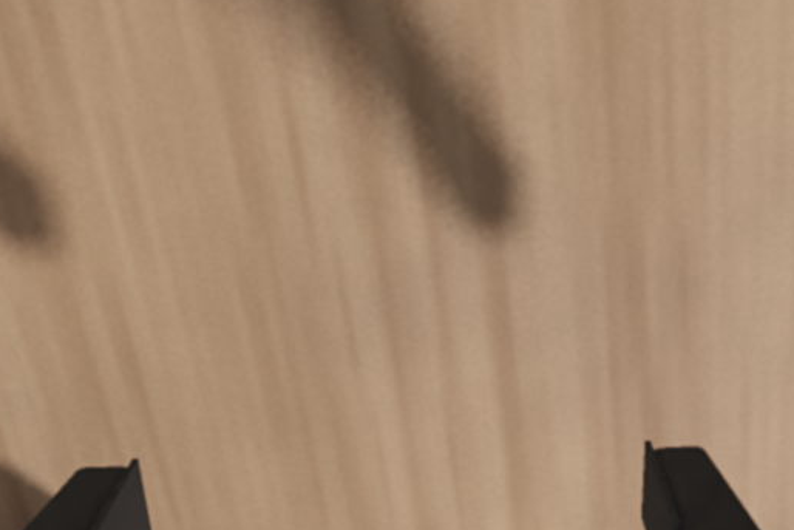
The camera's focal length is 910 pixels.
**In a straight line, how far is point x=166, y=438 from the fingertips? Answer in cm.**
5.5 centimetres.

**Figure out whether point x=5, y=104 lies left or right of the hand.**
Looks like left.

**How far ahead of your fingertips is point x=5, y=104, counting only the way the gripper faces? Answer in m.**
0.034 metres.

